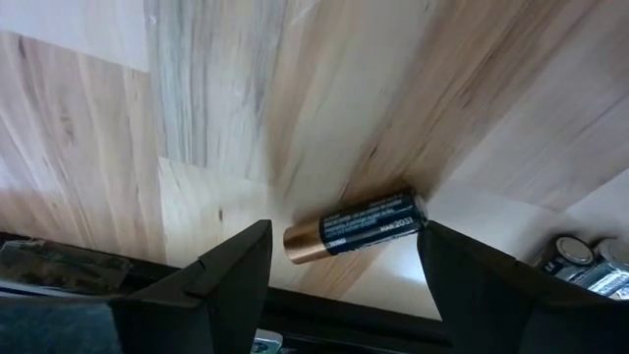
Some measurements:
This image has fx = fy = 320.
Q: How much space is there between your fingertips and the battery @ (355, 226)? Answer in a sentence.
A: Measured at the fingertips, my distance to the battery @ (355, 226) is 0.8 centimeters.
